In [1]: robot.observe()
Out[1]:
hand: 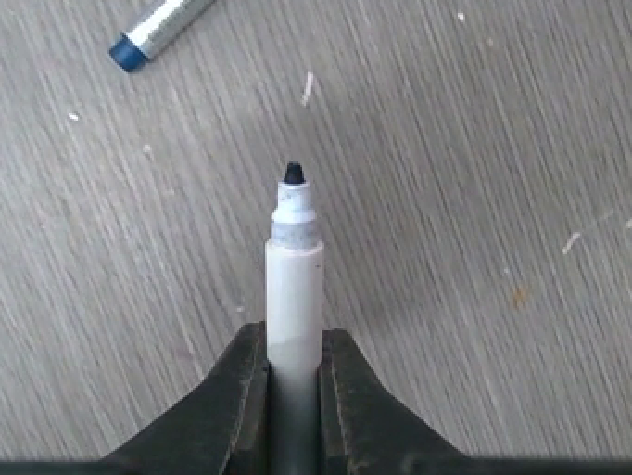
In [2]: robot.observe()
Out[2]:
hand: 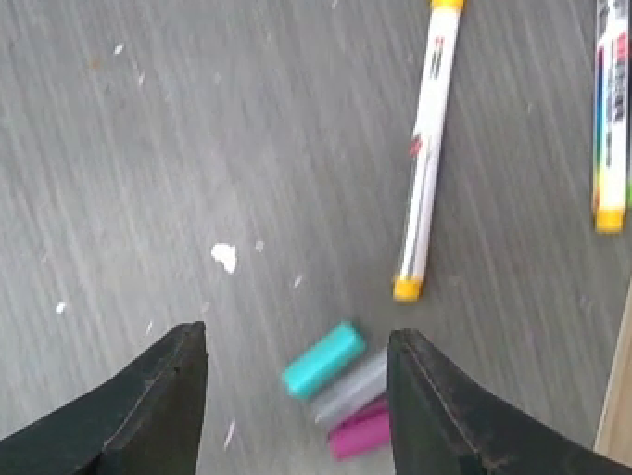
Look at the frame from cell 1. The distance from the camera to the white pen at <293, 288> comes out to 11.9 cm.
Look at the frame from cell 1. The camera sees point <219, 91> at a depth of 21.9 cm.
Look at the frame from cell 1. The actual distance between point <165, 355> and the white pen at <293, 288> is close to 11.9 cm.
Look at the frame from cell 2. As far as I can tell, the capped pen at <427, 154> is 25.1 cm from the camera.
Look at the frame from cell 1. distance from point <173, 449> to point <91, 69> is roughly 16.0 cm
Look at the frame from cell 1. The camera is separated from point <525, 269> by 23.0 cm.
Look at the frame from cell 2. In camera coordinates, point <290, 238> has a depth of 26.2 cm.
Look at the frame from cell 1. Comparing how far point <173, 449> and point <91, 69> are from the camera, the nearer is point <173, 449>.
